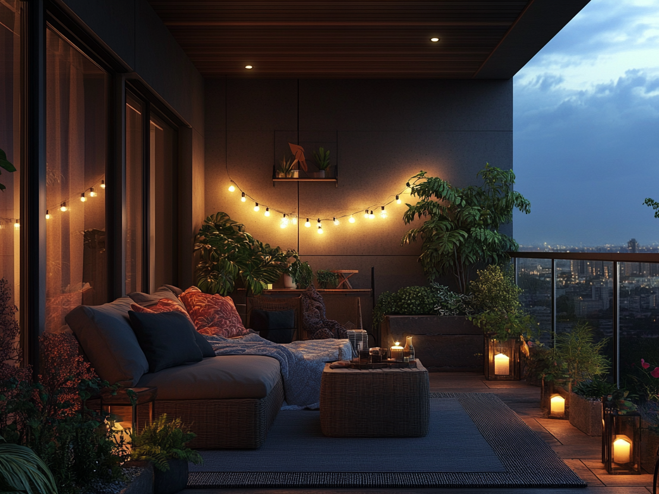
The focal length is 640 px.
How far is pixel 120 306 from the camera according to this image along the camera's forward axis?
4.14 meters

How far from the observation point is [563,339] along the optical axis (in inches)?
184

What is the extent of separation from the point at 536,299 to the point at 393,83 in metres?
3.08

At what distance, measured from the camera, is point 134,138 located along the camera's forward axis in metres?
5.29

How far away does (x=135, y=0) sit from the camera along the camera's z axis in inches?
189

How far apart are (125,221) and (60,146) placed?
1125mm

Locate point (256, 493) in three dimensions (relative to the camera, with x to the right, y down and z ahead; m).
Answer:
(-0.34, 1.14, 2.98)

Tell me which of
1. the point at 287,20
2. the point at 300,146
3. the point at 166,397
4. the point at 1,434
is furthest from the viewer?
the point at 300,146

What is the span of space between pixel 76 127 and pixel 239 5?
1.91 m

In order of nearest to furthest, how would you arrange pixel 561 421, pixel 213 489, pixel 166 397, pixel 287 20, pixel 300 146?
pixel 213 489 → pixel 166 397 → pixel 561 421 → pixel 287 20 → pixel 300 146

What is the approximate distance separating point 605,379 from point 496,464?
4.30 feet

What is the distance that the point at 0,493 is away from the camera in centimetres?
152

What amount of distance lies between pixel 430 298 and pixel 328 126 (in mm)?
2379

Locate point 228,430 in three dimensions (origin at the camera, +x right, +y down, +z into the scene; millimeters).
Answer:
(-566, 1032, 3610)

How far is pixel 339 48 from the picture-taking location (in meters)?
6.30

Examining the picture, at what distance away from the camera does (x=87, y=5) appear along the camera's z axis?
12.4 feet

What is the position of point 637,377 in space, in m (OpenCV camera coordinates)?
(1.76, 0.75, 3.64)

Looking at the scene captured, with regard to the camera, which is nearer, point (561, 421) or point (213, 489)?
point (213, 489)

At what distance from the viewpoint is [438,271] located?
23.7 feet

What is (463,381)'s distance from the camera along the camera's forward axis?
5.91 metres

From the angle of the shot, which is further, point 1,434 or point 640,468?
point 640,468

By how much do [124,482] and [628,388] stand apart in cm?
291
